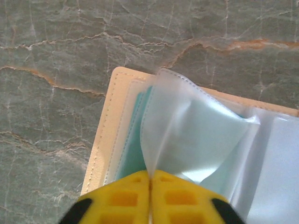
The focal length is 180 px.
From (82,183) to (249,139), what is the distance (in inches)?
3.83

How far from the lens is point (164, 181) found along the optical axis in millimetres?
79

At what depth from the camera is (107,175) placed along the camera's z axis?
10.3 centimetres

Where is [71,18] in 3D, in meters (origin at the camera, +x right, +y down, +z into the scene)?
(-0.050, -0.058, 0.114)

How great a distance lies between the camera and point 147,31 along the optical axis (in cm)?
10.9

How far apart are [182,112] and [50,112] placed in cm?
7.9

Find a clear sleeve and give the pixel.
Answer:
(187, 126)

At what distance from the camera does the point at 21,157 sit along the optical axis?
0.361 ft

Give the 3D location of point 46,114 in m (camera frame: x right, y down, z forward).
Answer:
(-0.064, 0.003, 0.111)

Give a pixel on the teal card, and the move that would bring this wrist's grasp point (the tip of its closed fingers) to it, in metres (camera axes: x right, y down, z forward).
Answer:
(133, 144), offset (-0.011, -0.016, 0.010)

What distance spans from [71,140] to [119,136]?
0.096ft

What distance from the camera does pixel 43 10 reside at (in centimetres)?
11.6

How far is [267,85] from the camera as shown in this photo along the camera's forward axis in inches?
3.97

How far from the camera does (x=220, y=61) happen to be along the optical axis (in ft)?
0.34

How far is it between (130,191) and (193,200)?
0.078ft

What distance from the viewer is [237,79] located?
0.10 m
